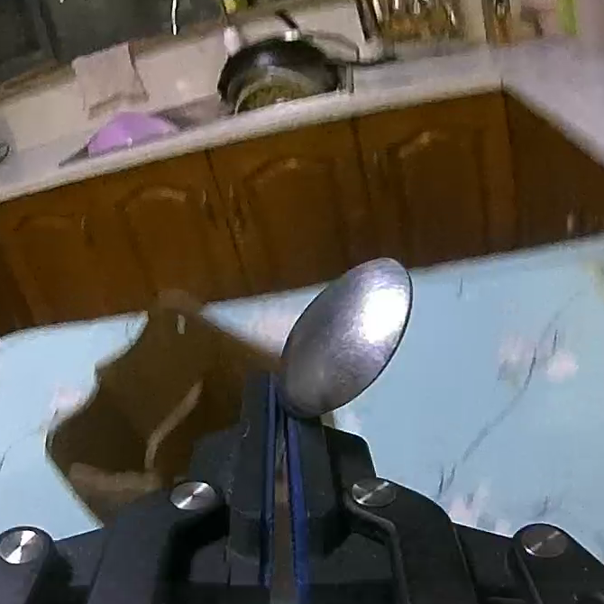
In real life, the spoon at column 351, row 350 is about 3.6 centimetres long.
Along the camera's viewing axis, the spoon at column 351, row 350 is 10.2 centimetres out.
